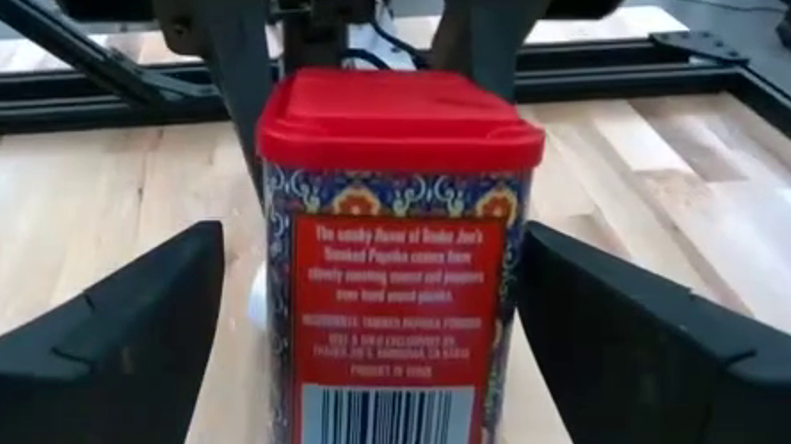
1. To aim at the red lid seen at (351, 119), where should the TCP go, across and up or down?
0.2 inches to the left, 1.1 inches up
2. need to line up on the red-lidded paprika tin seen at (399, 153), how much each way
0.1 inches to the right, 0.9 inches up
